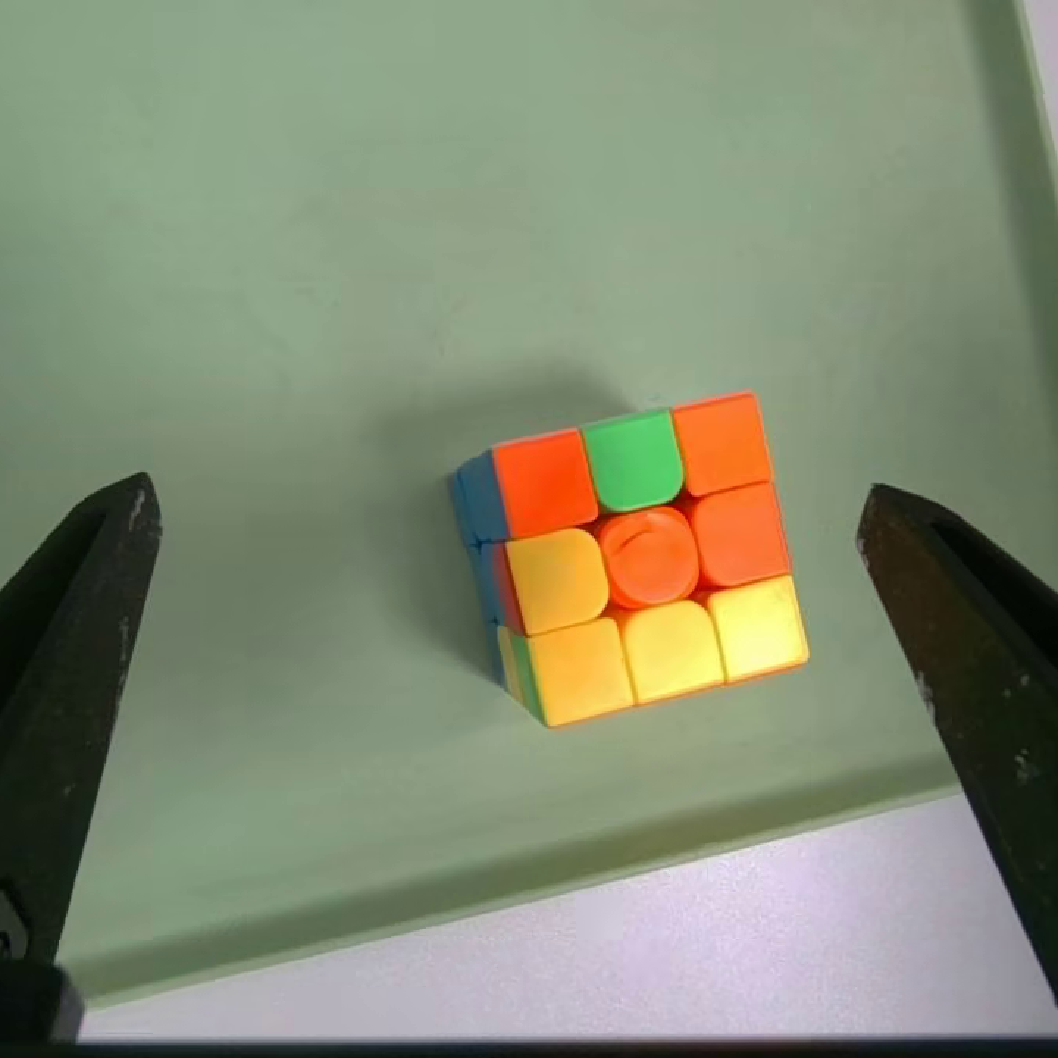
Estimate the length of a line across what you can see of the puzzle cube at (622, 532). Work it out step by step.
Real size ≈ 5.4 cm
Opposite edges: (598, 423), (659, 700)
Size in the image = √((659 - 598)² + (700 - 423)²) = 284 px
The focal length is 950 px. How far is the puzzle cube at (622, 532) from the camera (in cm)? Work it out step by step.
Depth = focal length × real size / size in the image = 950 × 5.4 / 284 = 18.1 cm
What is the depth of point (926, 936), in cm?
24.6
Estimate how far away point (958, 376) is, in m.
0.250
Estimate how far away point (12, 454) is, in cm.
22.5
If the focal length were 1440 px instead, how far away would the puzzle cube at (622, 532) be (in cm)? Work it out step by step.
Depth = focal length × real size / size in the image = 1440 × 5.4 / 284 = 27.4 cm
